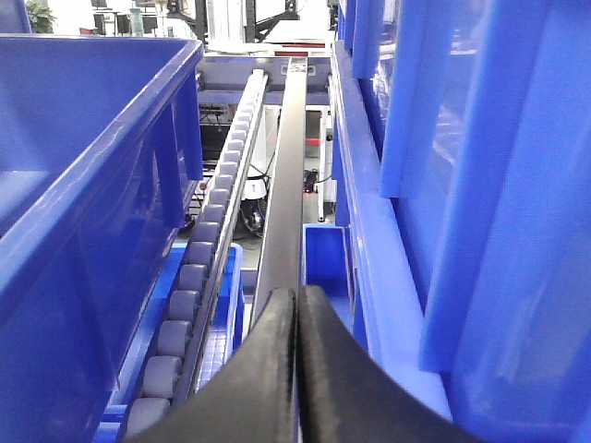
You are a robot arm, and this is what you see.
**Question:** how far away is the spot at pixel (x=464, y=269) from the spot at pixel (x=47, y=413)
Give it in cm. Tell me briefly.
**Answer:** About 22.7 cm apart.

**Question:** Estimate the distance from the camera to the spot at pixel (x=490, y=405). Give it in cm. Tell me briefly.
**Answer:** That's 11.3 cm.

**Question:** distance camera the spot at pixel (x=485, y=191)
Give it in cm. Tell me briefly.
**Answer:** Around 14.0 cm.

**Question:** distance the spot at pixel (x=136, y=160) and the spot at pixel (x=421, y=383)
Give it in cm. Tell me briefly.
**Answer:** I get 26.9 cm.

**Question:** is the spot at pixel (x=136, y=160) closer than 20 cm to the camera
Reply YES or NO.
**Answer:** NO

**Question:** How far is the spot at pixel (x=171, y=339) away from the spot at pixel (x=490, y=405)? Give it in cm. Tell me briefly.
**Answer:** 31.5 cm or so.

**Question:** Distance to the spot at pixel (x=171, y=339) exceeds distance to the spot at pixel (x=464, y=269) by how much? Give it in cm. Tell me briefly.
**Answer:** It's 26.6 cm farther away.

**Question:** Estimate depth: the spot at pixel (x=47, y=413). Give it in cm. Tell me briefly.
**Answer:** It's roughly 23.7 cm from the lens.

